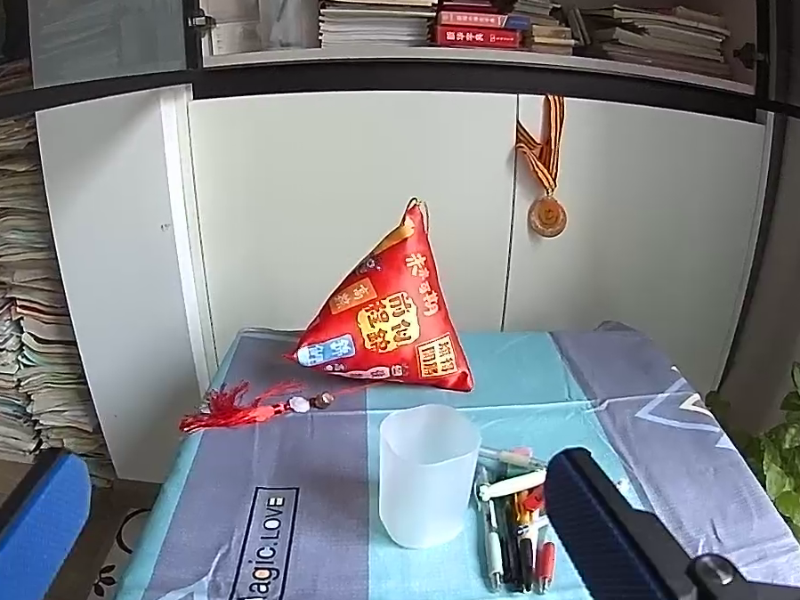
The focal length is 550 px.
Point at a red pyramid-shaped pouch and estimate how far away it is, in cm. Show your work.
Pixel: (383, 323)
Opposite edges: (305, 332), (443, 294)
Apparent size = √((443 − 305)² + (332 − 294)²) = 143 px
Real size ≈ 15.4 cm
Depth = focal length × real size / apparent size = 550 × 15.4 / 143 = 59.2 cm
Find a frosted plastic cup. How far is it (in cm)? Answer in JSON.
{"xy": [427, 444], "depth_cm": 41.5}
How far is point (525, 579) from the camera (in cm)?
34.9
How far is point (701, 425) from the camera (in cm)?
49.3
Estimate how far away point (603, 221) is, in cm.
84.5
